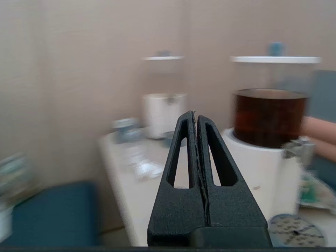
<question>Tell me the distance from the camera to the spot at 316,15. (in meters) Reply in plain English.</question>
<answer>Somewhere near 1.474 meters.</answer>
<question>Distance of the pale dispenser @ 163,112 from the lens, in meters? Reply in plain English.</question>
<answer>1.204 meters, roughly.</answer>
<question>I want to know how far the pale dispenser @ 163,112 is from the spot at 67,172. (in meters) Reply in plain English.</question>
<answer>~0.699 meters</answer>
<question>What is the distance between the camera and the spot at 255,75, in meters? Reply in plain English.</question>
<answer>That's 0.536 meters.</answer>
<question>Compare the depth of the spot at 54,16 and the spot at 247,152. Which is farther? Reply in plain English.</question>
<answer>My answer is the spot at 54,16.</answer>
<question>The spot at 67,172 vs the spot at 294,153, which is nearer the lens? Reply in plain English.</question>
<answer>Closer: the spot at 294,153</answer>
